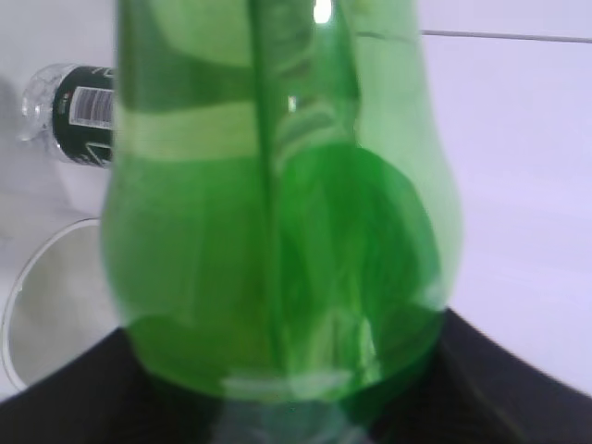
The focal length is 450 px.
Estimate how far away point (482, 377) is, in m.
0.07
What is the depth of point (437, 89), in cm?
40.2
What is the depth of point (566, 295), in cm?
35.6
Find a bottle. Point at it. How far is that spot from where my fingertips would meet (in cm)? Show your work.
Where the fingertips would meet: pixel (293, 300), depth ~ 12.1 cm
Bottle: pixel (67, 97), depth ~ 20.0 cm
Forward = object depth - fingertip depth = 20.0 - 12.1 = 7.9 cm
Right of the fingertips ~ -10.0 cm
Down from the fingertips ~ -7.2 cm
Straight-line distance = sqrt(forward**2 + right**2 + down**2) = sqrt(7.9**2 + (-10.0)**2 + (-7.2)**2) = 14.6 cm
